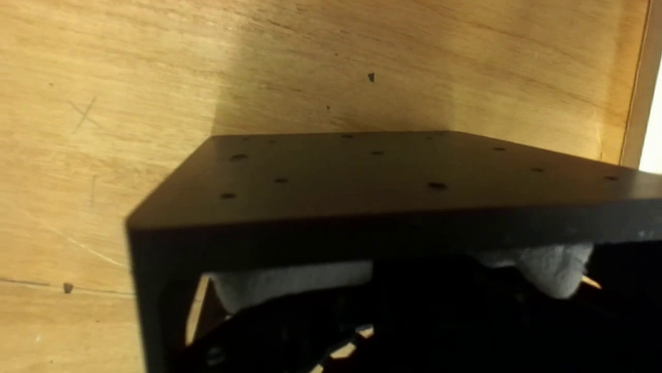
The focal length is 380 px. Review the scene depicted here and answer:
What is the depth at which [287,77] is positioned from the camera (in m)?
0.192

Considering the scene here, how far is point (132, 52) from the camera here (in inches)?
6.96

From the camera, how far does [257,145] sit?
16.4 cm

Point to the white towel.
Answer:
(290, 277)

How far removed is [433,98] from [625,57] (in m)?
0.120

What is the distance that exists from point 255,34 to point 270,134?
4.9 cm

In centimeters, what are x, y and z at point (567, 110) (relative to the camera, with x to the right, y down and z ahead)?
(13.9, -4.6, 22.5)

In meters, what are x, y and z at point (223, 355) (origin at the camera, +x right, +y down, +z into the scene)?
(-0.023, 0.035, 0.080)

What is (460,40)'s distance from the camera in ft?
0.666

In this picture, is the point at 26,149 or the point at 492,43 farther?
the point at 492,43

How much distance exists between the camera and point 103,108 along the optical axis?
0.181 m

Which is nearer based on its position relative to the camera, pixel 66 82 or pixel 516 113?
pixel 66 82

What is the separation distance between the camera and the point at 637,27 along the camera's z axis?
220 mm

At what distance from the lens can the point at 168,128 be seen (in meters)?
0.188

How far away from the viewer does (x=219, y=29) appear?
7.12 inches

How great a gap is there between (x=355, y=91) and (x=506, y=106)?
0.089 m

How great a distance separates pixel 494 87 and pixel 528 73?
0.022 meters

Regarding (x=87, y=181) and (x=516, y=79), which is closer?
(x=87, y=181)
